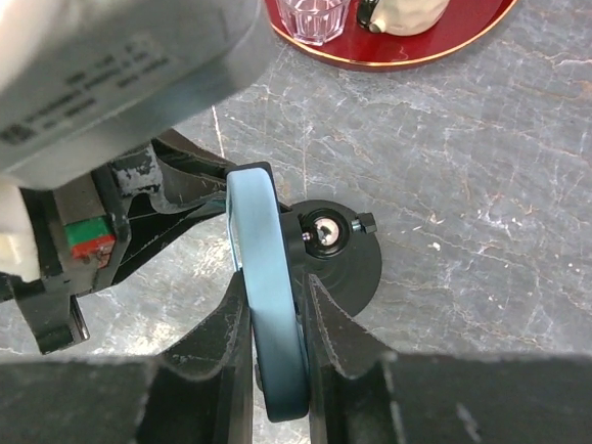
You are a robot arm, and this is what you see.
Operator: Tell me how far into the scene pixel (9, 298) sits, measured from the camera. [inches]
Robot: Approximately 4.2 in.
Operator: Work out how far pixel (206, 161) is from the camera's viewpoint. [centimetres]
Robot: 16.4 cm from the camera.
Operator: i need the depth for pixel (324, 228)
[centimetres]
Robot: Roughly 19.3 cm from the viewpoint.
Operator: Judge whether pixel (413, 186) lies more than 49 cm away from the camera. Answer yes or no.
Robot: no
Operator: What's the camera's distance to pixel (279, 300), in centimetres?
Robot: Somewhere near 10.7 cm.
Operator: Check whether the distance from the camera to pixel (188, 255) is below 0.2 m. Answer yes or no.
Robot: no
